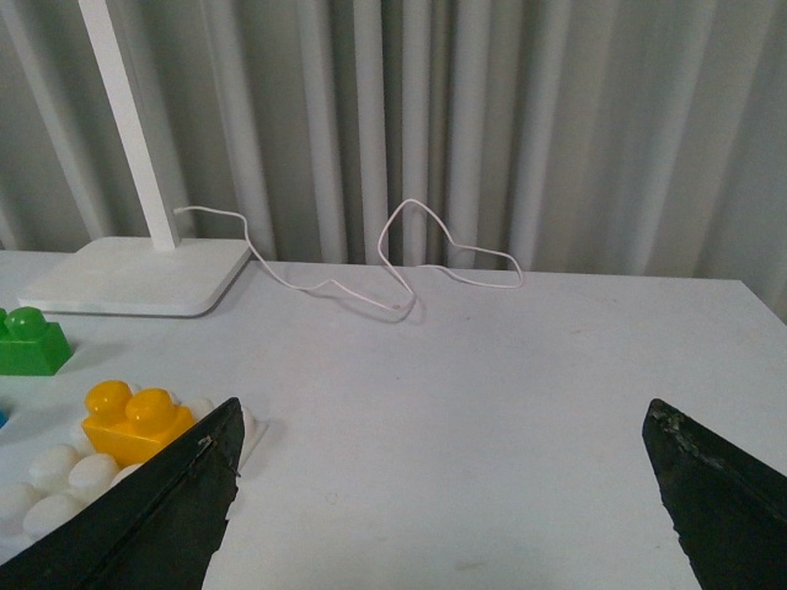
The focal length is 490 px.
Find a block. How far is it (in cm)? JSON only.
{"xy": [33, 344], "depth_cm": 40.0}
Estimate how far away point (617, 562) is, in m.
0.271
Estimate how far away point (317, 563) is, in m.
0.274
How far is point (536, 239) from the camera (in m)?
0.577
